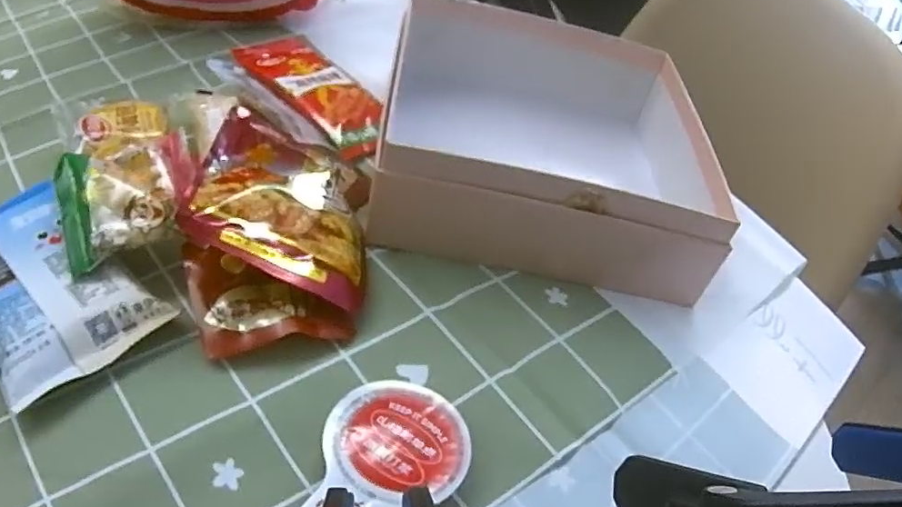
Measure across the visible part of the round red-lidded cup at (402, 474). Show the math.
True size ~ 5.7 cm
Endpoints: (322, 444), (453, 494)
Apparent size = sqrt((453 - 322)**2 + (494 - 444)**2) = 140 px
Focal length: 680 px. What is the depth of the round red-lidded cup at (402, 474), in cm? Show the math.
Distance from the camera = focal length * true size / apparent size = 680 * 5.7 / 140 = 27.7 cm
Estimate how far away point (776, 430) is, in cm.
32.4
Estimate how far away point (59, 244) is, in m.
0.327
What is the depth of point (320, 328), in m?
0.320
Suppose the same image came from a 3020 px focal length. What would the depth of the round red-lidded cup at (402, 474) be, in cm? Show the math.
Distance from the camera = focal length * true size / apparent size = 3020 * 5.7 / 140 = 123.0 cm
